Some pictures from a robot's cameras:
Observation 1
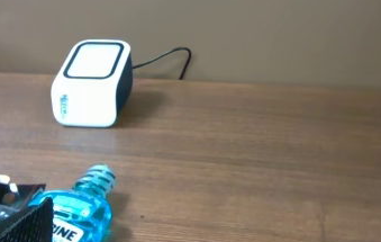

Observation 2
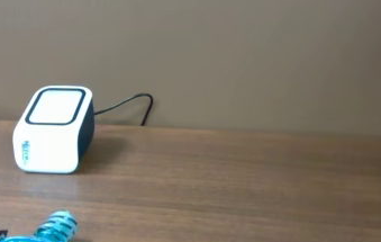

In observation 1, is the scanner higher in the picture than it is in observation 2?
Yes

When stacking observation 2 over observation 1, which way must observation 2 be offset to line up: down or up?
Up

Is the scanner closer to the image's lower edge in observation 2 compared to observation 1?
Yes

